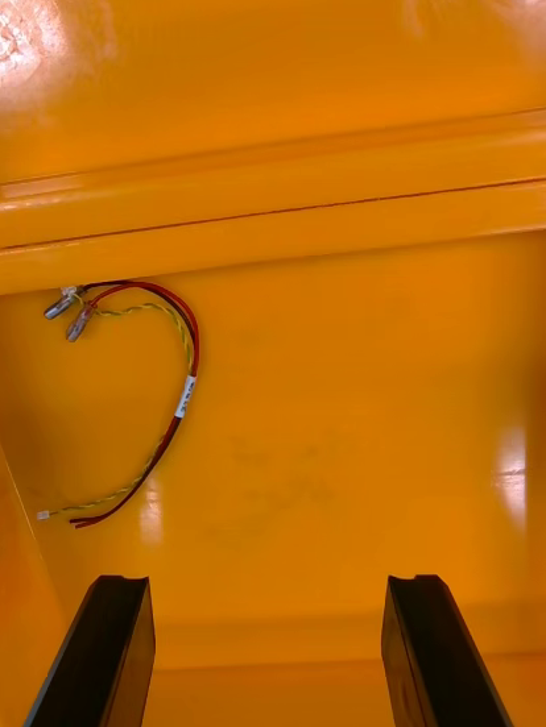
1. How far away does the spot at column 161, row 54 sit from the point where this was shot? Give it in m.
0.200 metres
2. Find the distance between the spot at column 173, row 271 and the camera. Give it in m.
0.171 metres
3. does the camera sit more than 0.1 metres from the spot at column 292, row 457
Answer yes or no.
yes
4. So how far away from us is the spot at column 236, row 543 in this picture? Give it in m.
0.298 metres
5. Does the gap between the lens and the spot at column 144, row 29 exceed 0.3 metres? Answer yes or no.
no
6. How much distance separates the camera from the spot at column 282, row 495? Give it in m.
0.284 metres
